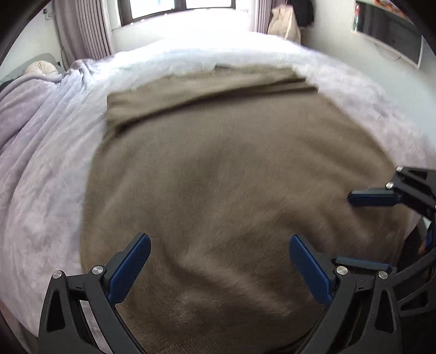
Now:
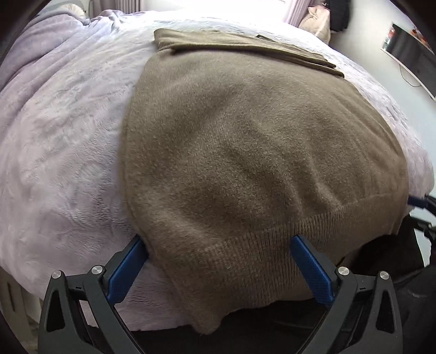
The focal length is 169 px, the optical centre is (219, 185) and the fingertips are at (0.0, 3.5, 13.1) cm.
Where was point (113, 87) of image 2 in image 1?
[68, 206]
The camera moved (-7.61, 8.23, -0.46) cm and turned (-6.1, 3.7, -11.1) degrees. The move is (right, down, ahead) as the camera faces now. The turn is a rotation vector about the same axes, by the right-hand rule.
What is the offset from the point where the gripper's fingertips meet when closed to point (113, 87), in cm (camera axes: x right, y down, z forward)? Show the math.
Match in image 1: (68, 206)
Lens distortion: too large to triangulate
Estimated depth ≈ 13.7 cm
Right of the camera ≈ -11.8 cm
Down from the camera ≈ -11.0 cm
Offset = (right, down, depth) − fingertips = (-11.8, -11.0, 13.7) − (0.0, 3.5, 13.1) = (-11.8, -14.5, 0.6) cm
Between the fingers? no
